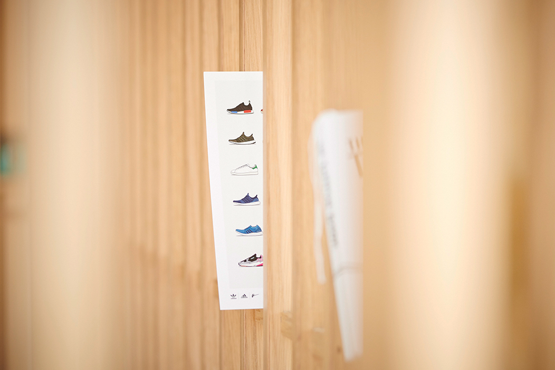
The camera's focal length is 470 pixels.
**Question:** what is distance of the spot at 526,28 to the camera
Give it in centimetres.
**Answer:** It's about 20.9 cm away.

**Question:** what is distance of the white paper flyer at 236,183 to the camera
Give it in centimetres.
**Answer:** It's about 59.1 cm away.

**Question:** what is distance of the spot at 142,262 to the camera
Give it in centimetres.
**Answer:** It's about 63.4 cm away.

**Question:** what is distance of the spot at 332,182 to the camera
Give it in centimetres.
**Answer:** It's about 32.4 cm away.

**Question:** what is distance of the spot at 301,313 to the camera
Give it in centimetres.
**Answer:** It's about 37.8 cm away.

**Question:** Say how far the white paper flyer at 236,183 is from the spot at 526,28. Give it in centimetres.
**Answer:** Approximately 44.2 cm.

